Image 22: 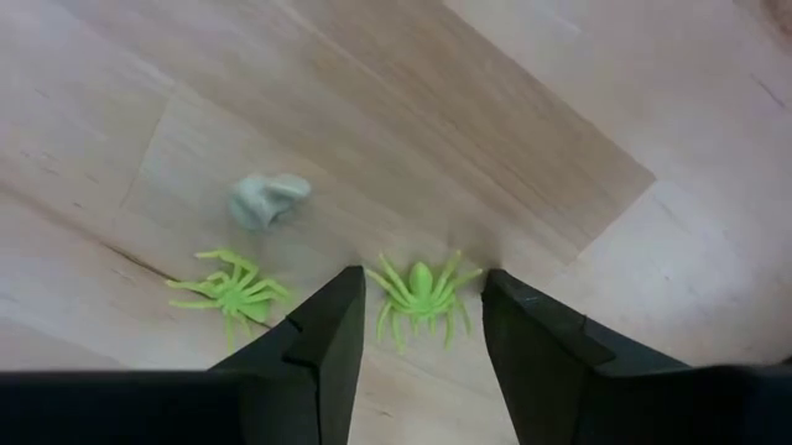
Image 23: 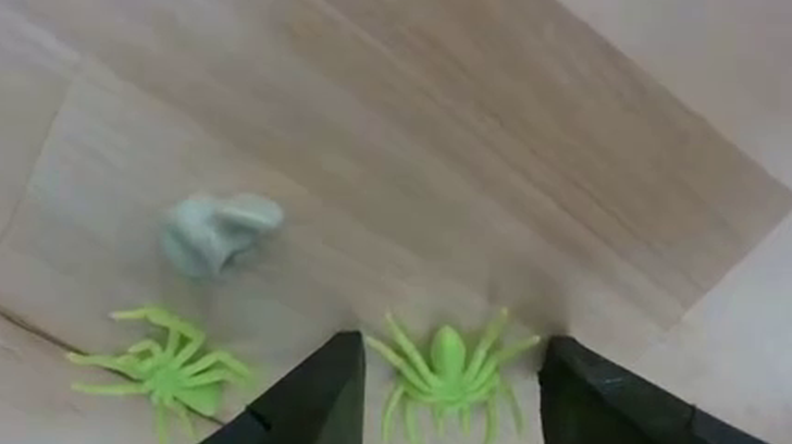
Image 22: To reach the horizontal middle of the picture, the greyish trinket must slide right.
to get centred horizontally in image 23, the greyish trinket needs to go right.
